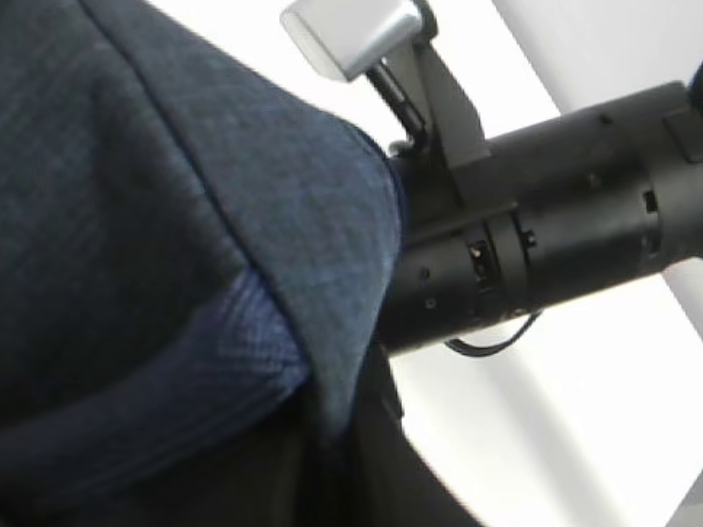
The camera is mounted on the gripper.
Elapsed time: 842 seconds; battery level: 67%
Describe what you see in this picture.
A dark blue piece of fabric fills the left side close to the camera, with a black robot arm carrying a silver-grey part behind it, against a white surface.
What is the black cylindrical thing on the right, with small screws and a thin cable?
It looks like part of a robot arm.
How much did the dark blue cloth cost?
The photo doesn't show what the cloth cost, so I can't tell.
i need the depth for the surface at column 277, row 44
0.531m.
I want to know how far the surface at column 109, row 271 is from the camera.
0.104m.
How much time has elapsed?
842 seconds have elapsed.
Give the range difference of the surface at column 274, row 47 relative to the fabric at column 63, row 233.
0.423m.
